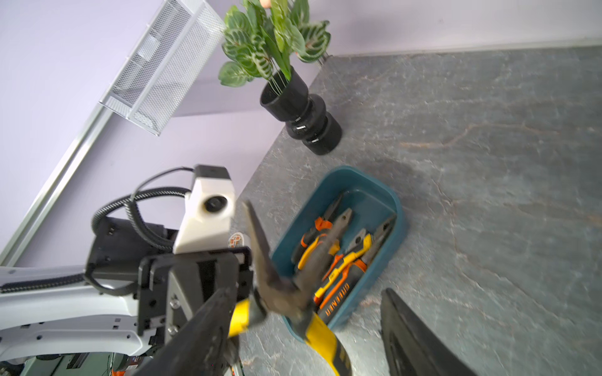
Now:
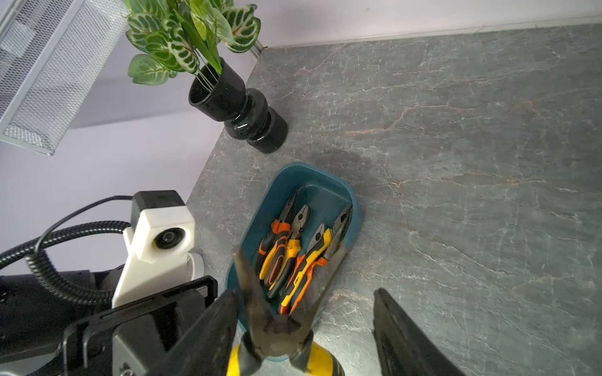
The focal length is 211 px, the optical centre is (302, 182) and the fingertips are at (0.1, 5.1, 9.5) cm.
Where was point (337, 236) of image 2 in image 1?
[377, 243]
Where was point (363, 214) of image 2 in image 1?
[407, 227]
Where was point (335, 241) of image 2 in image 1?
[374, 247]
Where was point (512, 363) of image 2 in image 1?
out of view
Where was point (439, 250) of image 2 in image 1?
[490, 279]
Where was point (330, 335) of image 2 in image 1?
[358, 337]
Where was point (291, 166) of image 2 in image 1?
[340, 170]
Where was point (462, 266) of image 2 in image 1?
[516, 303]
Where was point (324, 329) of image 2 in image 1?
[352, 330]
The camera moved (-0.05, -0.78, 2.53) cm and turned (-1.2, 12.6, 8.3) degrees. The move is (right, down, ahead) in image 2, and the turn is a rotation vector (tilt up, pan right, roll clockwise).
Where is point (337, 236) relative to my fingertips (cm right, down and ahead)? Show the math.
Match in image 1: (377, 243)
Lens distortion: small
Without the rotation = (377, 243) rotated by (1.2, -12.6, -8.3) degrees = (335, 228)
Parallax in y = 228 - 236 = -8 px, too small to triangulate
Depth by eye: about 30.8 cm
Right of the camera: about 5.1 cm
Down from the camera: about 7.3 cm
Offset = (right, down, depth) - fingertips = (5.1, 7.3, 30.8) - (0.1, 5.1, 9.5) = (5.0, 2.2, 21.3) cm
Would closing now pinch that exact spot? no
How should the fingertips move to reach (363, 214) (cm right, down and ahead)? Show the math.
Match in image 1: (407, 227)
Lens distortion: small
Without the rotation = (407, 227) rotated by (1.2, -12.6, -8.3) degrees = (358, 208)
Parallax in y = 208 - 214 = -6 px, too small to triangulate
Depth by eye: about 32.9 cm
Right of the camera: about 9.5 cm
Down from the camera: about 4.6 cm
Offset = (right, down, depth) - fingertips = (9.5, 4.6, 32.9) - (0.1, 5.1, 9.5) = (9.4, -0.5, 23.4) cm
Would closing now pinch that exact spot? no
